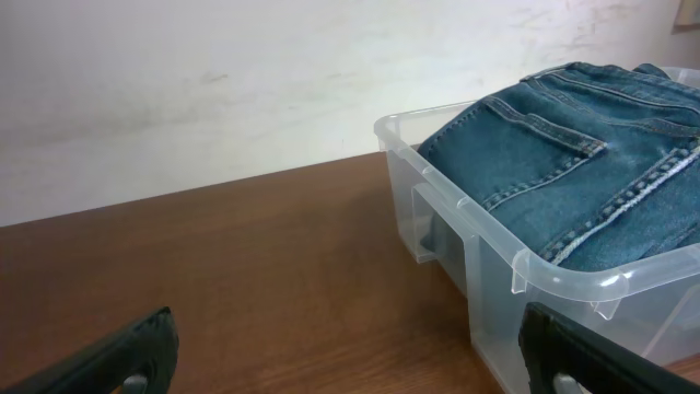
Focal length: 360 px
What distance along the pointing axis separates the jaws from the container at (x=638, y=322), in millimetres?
74 mm.
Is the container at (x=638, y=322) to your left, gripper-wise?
No.
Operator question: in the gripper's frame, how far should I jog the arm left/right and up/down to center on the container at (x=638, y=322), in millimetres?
Right: 159 mm and down: 75 mm.
